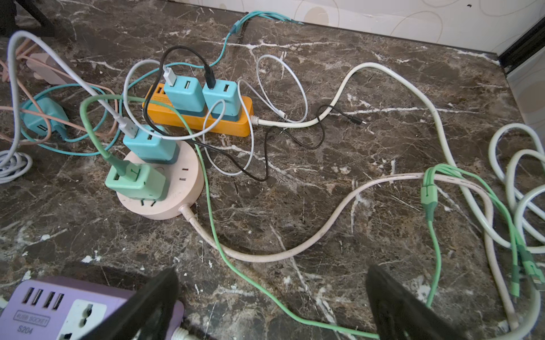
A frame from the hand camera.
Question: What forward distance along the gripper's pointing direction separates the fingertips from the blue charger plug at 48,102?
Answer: Approx. 233mm

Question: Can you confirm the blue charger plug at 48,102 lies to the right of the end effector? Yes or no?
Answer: No

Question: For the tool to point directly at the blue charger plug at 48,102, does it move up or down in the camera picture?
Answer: Up

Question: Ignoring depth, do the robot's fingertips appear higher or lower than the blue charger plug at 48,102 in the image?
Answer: Lower

